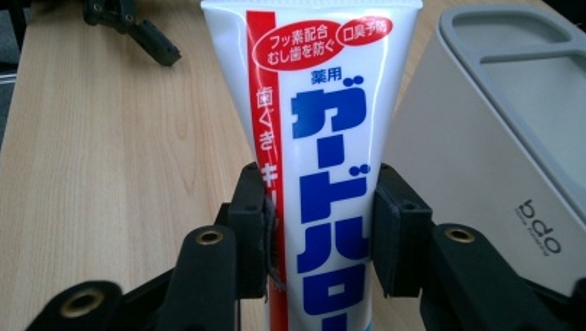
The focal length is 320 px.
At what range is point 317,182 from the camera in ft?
0.261

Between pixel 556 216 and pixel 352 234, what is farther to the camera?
pixel 556 216

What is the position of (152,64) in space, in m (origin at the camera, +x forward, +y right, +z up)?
(0.286, -0.130, 0.094)

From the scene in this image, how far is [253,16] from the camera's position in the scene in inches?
2.63

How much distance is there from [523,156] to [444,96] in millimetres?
51

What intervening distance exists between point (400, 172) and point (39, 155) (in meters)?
0.258

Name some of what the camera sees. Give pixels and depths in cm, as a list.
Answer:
- toothpaste tube [323,133]: 7.6 cm

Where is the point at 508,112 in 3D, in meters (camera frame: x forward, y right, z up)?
(0.125, 0.086, 0.021)

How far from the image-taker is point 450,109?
155 millimetres

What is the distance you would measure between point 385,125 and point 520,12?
156mm

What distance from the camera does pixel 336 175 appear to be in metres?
0.079

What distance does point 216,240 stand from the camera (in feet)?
0.218

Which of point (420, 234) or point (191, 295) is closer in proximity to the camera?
point (191, 295)

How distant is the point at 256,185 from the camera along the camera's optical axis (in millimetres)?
83

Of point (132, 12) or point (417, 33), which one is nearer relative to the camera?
point (132, 12)

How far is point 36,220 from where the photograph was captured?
199 mm

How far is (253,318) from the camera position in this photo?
18.0 centimetres

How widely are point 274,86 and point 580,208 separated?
0.358ft
